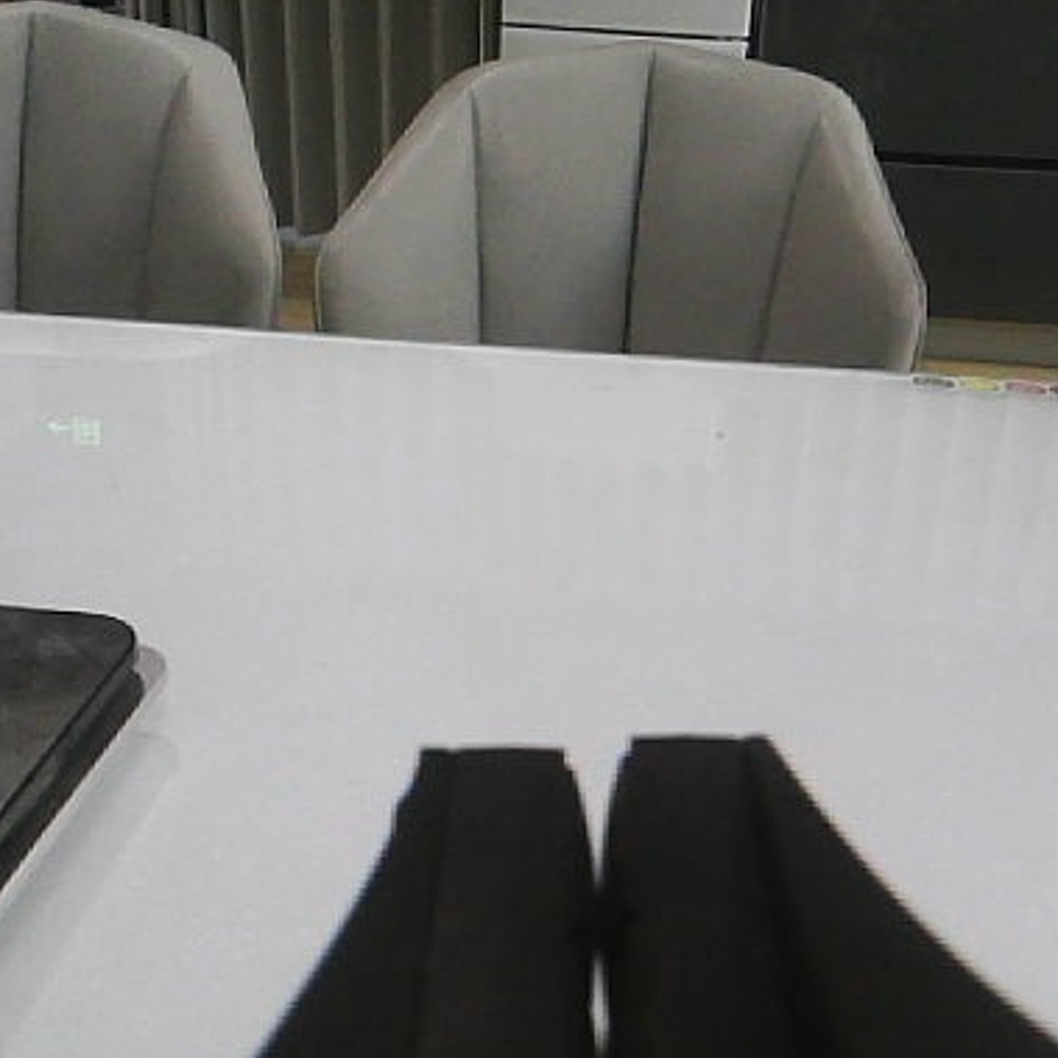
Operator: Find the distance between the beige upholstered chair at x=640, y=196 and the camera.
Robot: 116.7 centimeters
